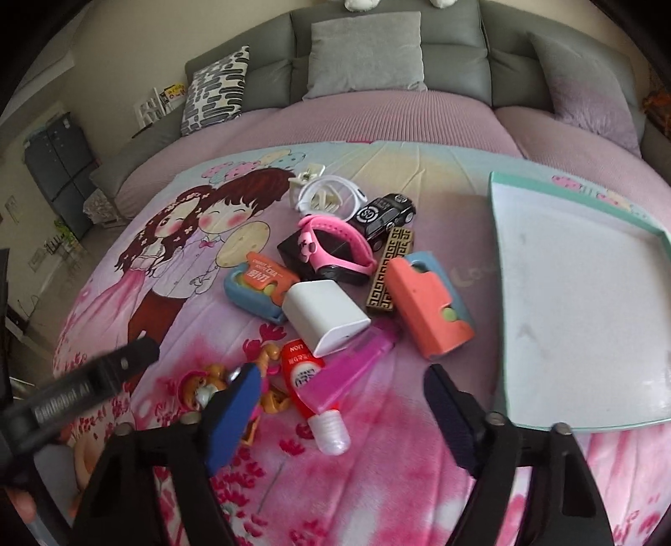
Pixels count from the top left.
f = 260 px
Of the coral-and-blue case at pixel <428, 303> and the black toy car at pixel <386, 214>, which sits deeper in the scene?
The black toy car is the more distant one.
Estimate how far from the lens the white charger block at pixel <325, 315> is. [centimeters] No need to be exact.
Looks like 15 cm.
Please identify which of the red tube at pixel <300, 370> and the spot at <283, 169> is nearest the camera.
The red tube at pixel <300, 370> sits closer.
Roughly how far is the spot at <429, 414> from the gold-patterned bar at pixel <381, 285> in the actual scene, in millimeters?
Just about 94 mm.
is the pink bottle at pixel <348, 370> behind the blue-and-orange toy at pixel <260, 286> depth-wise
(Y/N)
N.
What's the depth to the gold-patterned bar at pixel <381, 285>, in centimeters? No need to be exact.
Around 18 cm.
